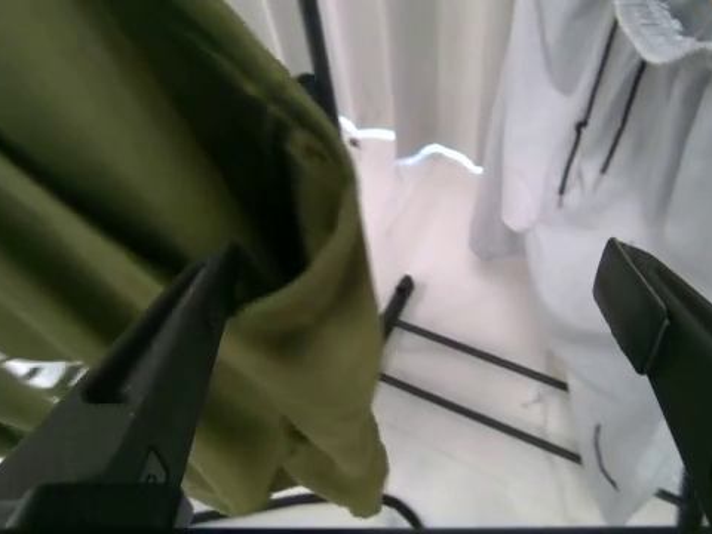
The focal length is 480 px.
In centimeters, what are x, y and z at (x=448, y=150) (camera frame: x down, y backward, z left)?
(-37.4, -152.3, -30.0)

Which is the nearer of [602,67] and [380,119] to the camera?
[602,67]

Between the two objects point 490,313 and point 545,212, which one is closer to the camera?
point 545,212

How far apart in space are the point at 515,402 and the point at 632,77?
2.774 ft

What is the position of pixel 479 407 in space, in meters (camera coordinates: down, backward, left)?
(0.317, -1.074, -0.283)

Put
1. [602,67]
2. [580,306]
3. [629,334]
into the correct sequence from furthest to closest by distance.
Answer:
[580,306] > [602,67] > [629,334]

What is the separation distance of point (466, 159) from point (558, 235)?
100.7 cm

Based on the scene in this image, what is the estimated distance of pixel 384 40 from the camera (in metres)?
1.30

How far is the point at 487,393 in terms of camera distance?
1089mm

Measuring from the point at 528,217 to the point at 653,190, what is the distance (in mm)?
191

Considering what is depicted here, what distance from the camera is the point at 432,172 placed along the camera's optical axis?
151.0cm

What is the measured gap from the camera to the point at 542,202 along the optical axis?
56.2 centimetres

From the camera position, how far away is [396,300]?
1.23 meters

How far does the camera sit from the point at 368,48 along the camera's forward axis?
1361 mm

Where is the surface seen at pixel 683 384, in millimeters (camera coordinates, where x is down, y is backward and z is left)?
(26, -101, -73)

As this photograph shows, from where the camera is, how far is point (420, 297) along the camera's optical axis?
125.6 centimetres

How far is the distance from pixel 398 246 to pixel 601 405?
75.5 centimetres

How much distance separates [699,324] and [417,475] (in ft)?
3.31

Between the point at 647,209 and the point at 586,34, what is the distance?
16.9cm

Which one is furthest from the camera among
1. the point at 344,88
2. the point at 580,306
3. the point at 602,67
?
the point at 344,88

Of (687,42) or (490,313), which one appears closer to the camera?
(687,42)

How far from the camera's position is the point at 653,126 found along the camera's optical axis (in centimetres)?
37.5

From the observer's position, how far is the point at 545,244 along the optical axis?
573 millimetres
